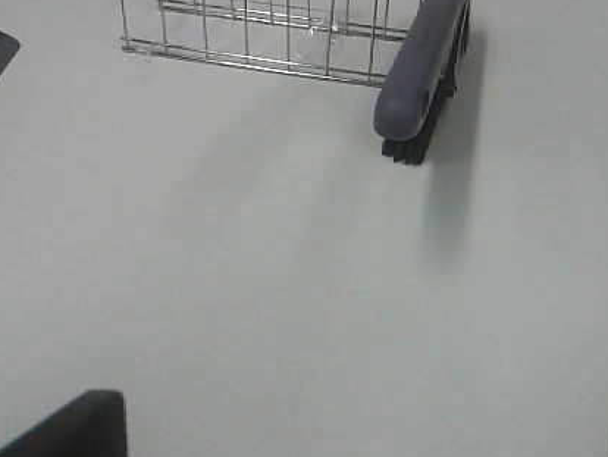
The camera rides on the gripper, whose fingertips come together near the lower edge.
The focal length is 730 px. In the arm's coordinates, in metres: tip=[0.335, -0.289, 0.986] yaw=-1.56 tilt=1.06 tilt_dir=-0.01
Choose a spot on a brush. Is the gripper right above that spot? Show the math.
Brush: at (425, 43)
Going straight down, the gripper lands: below the image
Gap right in the image ~ 0.052 m
Gap up in the image ~ 0.366 m
Image right, in the arm's axes = (cos(yaw), sin(yaw)) = (cos(-1.56), sin(-1.56)) = (0.011, -1.000)
Image up, in the arm's axes = (-sin(yaw), cos(yaw)) = (1.000, 0.011)
Move = gap right * image right + gap up * image up = 0.052 * (0.011, -1.000) + 0.366 * (1.000, 0.011) = (0.367, -0.048) m
Goal = tip + move = (0.335, -0.289) + (0.367, -0.048) = (0.702, -0.337) m
Distance to move = sqrt(0.367**2 + (-0.048)**2) = 0.370 m
Lined up (within 0.02 m)? 0.370 >= 0.02, so no
